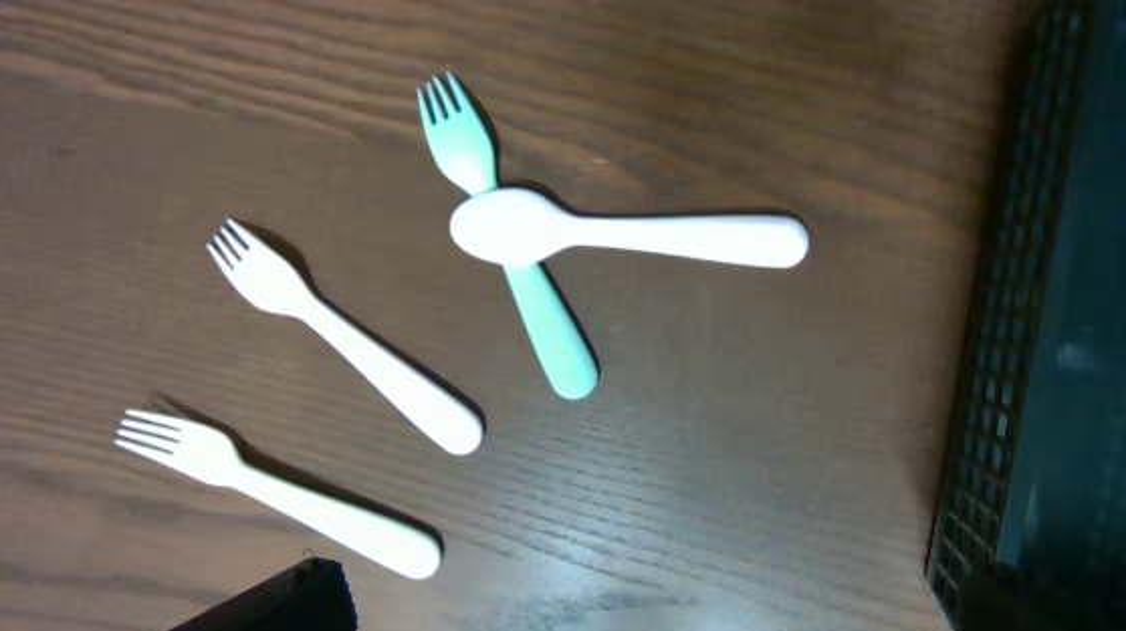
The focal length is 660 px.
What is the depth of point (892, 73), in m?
0.286
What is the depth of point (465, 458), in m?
0.310
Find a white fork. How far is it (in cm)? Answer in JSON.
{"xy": [267, 281], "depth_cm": 30.5}
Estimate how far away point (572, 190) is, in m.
0.297
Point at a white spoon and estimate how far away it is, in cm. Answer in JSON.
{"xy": [509, 224], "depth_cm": 29.3}
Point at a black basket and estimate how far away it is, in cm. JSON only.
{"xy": [1114, 472], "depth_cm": 28.6}
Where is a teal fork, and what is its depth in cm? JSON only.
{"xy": [461, 142], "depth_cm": 29.1}
